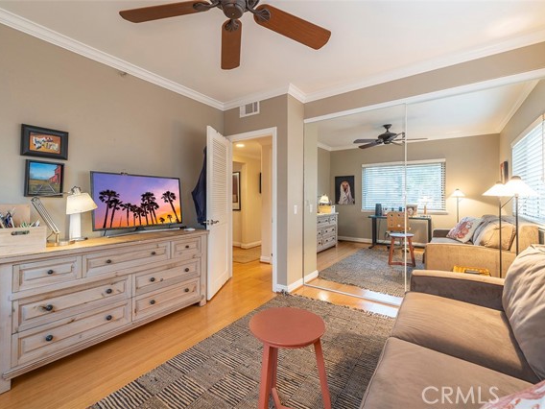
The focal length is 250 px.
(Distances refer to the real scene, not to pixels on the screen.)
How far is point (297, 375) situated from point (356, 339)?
2.29ft

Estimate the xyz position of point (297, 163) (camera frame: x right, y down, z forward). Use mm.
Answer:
(351, -569, 3502)

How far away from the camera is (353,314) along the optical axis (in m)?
2.62

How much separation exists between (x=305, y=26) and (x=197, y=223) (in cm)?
258

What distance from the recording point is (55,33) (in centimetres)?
215

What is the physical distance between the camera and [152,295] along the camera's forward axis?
2.35m

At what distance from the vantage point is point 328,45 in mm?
2375

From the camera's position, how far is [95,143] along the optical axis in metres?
2.45

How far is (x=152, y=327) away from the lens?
7.81 feet

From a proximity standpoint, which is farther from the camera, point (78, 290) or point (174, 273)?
point (174, 273)

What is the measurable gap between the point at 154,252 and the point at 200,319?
2.70ft

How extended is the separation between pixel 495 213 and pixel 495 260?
0.47 metres

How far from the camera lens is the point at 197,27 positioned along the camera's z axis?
6.89ft

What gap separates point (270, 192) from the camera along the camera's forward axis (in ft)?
16.1

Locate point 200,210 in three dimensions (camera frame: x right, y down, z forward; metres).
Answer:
(-0.90, 0.08, 3.10)

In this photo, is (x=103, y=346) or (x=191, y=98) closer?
(x=103, y=346)

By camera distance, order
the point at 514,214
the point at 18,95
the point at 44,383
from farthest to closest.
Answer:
the point at 514,214 > the point at 18,95 > the point at 44,383

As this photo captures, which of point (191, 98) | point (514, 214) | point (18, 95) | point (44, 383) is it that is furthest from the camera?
point (191, 98)

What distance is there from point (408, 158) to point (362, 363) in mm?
2271

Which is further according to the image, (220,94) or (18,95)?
(220,94)

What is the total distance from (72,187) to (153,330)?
151cm

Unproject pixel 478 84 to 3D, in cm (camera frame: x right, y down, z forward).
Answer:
(202, -119, 250)

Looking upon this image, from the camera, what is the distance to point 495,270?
2.51 m
